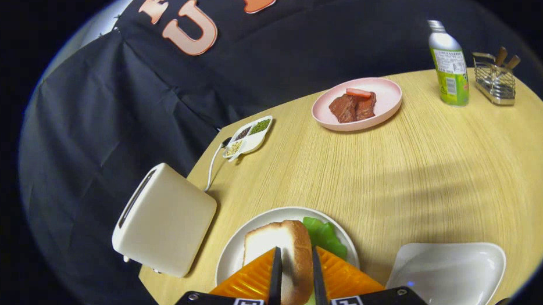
Report the depth value at the white round plate at (234, 258).
9.4 in
Report the depth value at the spot at (207, 97).
39.6 in
Report the depth value at the spot at (290, 76).
26.8 in
Report the depth value at the spot at (431, 68).
14.5 in
Report the depth value at the spot at (400, 255).
5.3 in
Report the depth value at the spot at (335, 241).
6.9 in
Kindly provide the distance between the white round plate at (234, 258) and the spot at (400, 255).
8.9 in
Does the gap between the lens and the spot at (343, 203) exceed 4.5 in? Reply YES or NO.
YES
